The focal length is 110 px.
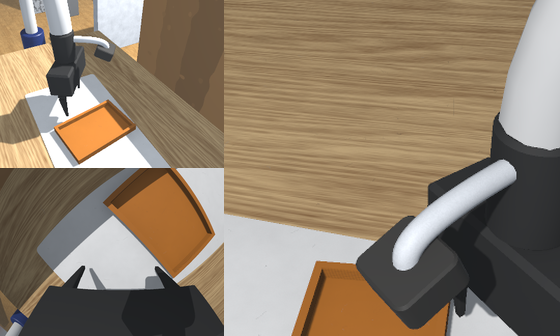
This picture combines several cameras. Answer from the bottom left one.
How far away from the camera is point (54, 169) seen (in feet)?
0.435

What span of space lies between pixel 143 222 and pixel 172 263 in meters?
0.087

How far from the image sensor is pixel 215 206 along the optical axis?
0.141 m

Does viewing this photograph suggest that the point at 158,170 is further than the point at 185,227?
No

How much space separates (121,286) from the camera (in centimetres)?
19.8

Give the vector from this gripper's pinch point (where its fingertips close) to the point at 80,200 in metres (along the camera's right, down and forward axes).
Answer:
(-0.060, -0.098, -0.014)

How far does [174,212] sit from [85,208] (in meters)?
0.134

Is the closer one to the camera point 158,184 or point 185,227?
point 158,184

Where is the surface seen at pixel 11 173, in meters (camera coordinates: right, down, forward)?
(-0.201, -0.156, 0.125)

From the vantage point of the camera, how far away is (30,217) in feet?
0.522

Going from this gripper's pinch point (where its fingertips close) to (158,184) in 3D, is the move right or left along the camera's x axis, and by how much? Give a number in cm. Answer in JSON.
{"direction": "right", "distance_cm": 5.4}

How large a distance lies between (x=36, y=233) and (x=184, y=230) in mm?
252

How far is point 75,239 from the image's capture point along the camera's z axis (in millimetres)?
170

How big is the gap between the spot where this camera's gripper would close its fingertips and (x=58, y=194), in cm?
14.9

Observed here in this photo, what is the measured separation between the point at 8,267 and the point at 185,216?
38.1 centimetres

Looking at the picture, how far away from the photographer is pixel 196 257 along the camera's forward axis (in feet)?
0.580

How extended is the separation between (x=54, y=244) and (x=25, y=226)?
7.2 cm

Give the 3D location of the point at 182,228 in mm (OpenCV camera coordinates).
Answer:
(113, -37, 157)

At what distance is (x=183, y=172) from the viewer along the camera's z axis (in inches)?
5.03

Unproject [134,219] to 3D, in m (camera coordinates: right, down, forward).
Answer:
(0.031, -0.045, 0.156)

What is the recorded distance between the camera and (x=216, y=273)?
0.193 meters

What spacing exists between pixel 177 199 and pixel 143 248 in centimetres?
9.5

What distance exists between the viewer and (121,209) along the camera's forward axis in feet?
0.496
